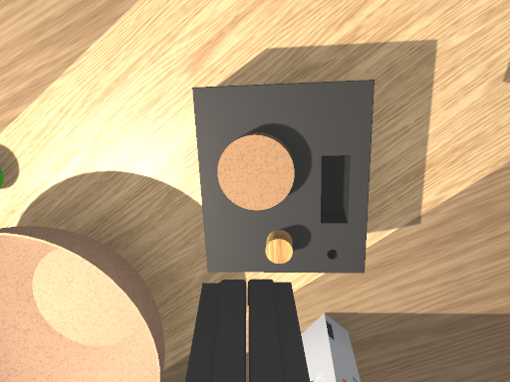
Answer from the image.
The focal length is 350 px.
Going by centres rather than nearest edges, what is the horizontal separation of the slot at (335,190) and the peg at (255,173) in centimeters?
5.3

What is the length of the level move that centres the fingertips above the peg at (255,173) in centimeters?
1.8

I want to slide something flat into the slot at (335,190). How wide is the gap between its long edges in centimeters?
1.8

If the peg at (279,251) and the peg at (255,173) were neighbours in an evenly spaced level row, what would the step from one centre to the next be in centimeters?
5.4

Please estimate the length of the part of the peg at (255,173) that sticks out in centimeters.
1.4

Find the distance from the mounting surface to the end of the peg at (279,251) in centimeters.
1.6

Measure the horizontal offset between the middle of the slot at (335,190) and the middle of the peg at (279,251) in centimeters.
5.2

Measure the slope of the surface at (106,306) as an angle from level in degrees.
0

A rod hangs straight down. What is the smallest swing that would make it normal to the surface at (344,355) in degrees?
90

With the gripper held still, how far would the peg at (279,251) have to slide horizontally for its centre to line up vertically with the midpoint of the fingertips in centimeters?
3.6

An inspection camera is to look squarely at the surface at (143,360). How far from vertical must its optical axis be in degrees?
54

